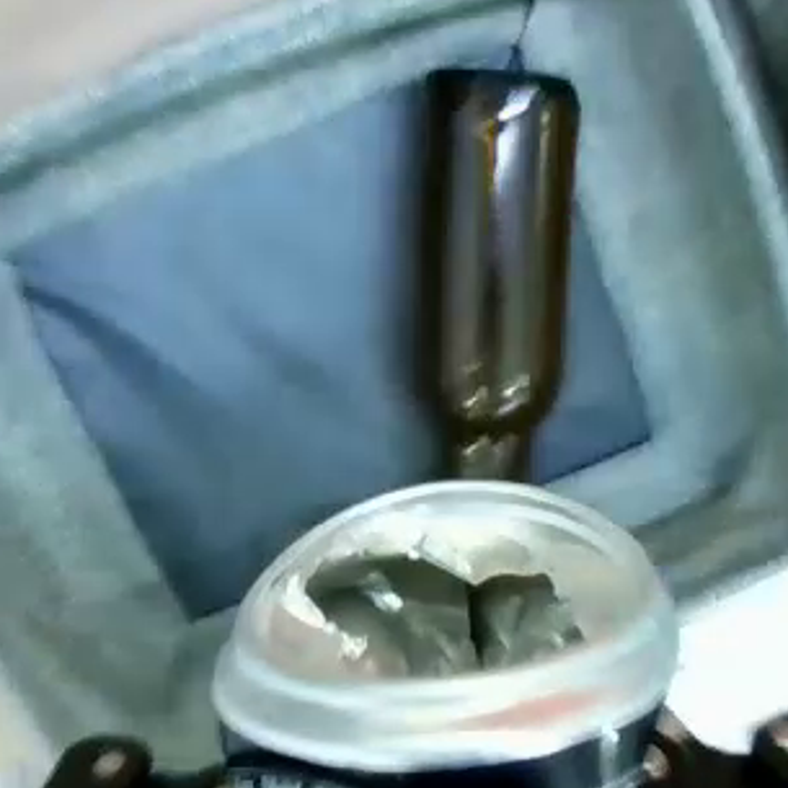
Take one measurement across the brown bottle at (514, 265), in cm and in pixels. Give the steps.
Physical span ≈ 4.8 cm
Endpoints: (422, 260), (569, 268)
Span in pixels = √((569 − 422)² + (268 − 260)²) = 147 px
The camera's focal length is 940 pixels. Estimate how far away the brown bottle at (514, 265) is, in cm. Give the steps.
Depth = focal length × physical span ÷ span in pixels = 940 × 4.8 ÷ 147 = 30.7 cm
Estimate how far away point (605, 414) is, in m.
0.35
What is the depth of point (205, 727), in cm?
34.8
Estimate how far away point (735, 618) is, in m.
0.53
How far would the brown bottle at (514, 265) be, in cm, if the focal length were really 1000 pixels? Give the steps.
Depth = focal length × physical span ÷ span in pixels = 1000 × 4.8 ÷ 147 = 32.7 cm
